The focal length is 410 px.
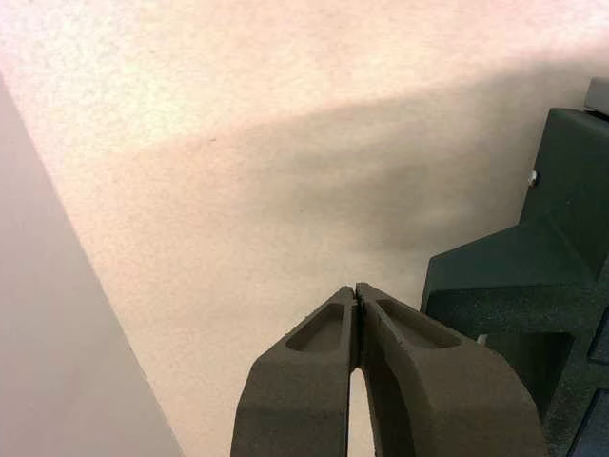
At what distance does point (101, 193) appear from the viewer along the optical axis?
22.0 cm

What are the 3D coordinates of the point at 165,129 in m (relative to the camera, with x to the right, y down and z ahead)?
(-0.064, -0.046, 0.195)

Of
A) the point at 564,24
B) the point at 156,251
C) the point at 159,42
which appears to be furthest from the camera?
the point at 156,251

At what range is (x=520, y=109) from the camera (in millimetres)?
153

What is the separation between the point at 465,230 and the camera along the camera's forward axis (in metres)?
0.178

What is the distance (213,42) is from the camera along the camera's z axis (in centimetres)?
17.3

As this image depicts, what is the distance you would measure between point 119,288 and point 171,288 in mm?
35

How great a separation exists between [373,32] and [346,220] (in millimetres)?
79

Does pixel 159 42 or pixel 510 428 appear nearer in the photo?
pixel 510 428

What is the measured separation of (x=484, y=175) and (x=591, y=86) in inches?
1.88

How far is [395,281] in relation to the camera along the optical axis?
0.648 ft

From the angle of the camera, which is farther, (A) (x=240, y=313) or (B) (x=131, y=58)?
(A) (x=240, y=313)

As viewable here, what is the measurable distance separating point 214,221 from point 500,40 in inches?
5.80

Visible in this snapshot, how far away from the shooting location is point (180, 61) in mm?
180

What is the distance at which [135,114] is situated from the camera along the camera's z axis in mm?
196

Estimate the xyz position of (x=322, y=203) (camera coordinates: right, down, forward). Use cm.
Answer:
(0.8, -1.2, 19.0)

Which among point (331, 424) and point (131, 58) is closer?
point (331, 424)

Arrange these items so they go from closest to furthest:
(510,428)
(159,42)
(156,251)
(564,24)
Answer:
1. (510,428)
2. (564,24)
3. (159,42)
4. (156,251)

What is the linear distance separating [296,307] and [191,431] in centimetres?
14.1

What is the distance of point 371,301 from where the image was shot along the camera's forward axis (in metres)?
0.117

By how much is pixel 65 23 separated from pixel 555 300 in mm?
219

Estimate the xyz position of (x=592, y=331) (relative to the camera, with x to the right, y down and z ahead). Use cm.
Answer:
(7.5, 2.7, 10.3)

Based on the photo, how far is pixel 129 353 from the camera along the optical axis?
268 millimetres
